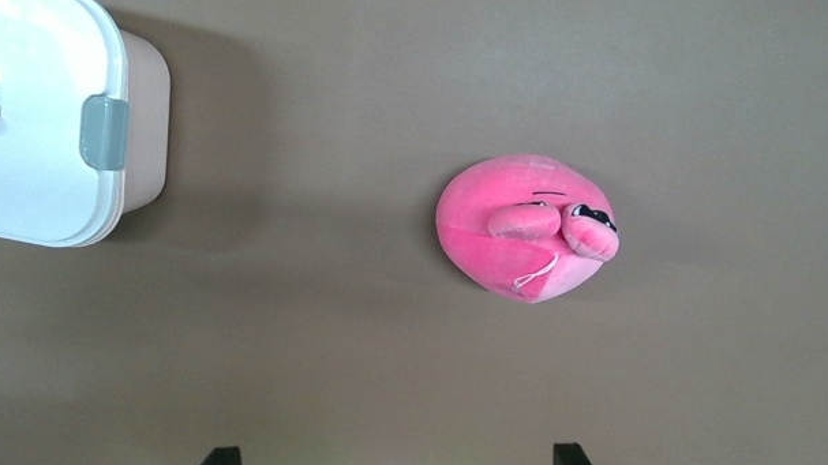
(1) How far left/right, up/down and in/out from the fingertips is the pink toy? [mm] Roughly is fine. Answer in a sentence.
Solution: The pink toy is 91 mm to the right, 58 mm up and 287 mm forward.
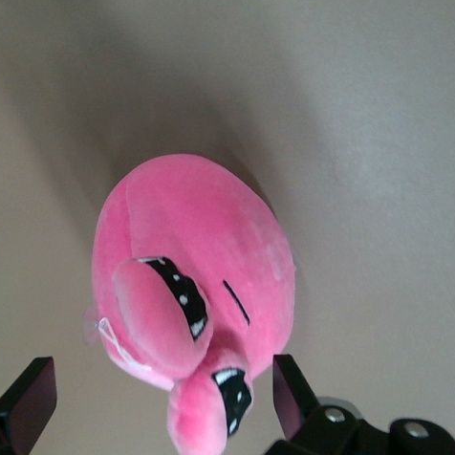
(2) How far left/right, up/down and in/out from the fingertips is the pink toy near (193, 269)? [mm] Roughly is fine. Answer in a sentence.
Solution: The pink toy is 14 mm to the right, 29 mm up and 58 mm forward.
